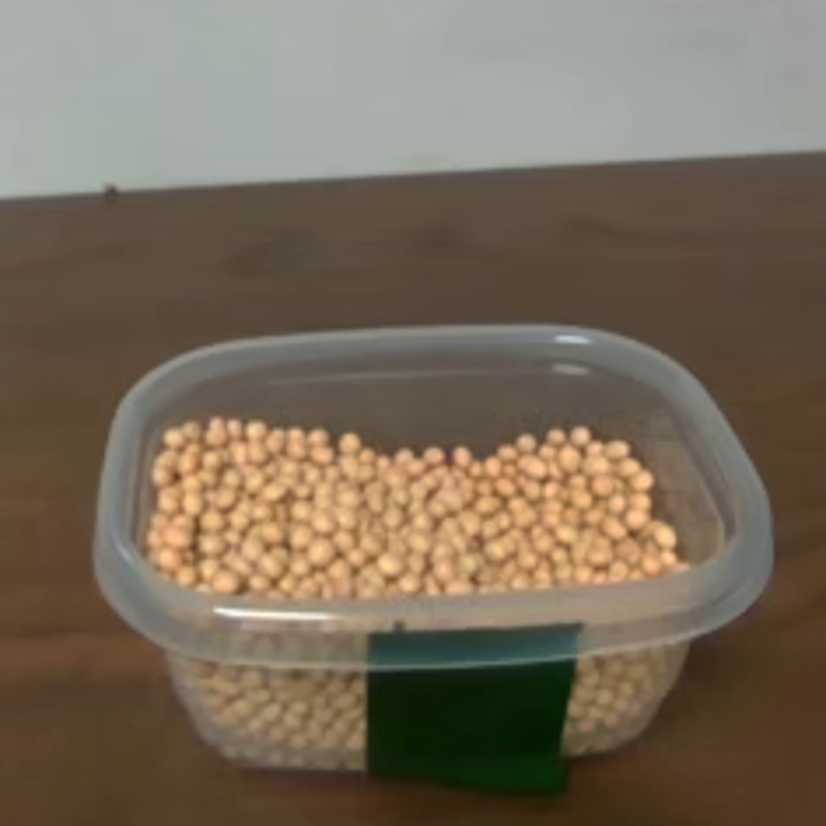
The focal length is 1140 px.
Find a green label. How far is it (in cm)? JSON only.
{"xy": [467, 719], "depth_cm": 26.3}
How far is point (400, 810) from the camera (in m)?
0.283
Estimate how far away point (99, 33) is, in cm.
57.2
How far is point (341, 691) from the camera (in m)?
0.261
